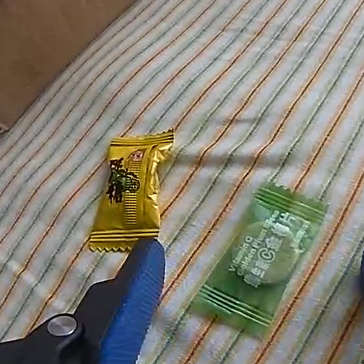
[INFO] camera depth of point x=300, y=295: 0.118 m
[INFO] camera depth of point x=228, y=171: 0.147 m
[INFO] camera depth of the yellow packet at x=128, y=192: 0.147 m
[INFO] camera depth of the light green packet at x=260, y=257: 0.128 m
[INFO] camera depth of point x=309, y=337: 0.111 m
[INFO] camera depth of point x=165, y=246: 0.140 m
